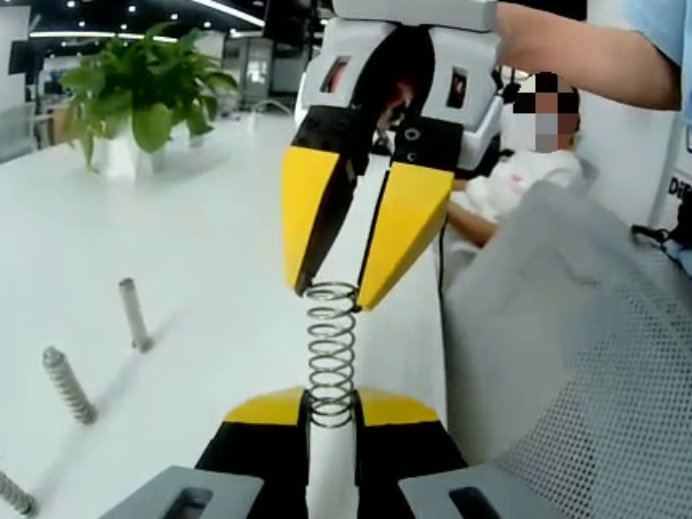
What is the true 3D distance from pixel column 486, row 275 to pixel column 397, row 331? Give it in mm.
98 millimetres
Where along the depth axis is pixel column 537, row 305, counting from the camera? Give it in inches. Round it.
9 inches
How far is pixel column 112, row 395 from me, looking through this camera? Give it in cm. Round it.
17 centimetres
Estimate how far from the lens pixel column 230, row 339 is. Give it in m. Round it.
0.25 metres
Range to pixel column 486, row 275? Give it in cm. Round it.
29 centimetres
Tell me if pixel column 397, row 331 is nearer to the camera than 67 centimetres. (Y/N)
Y
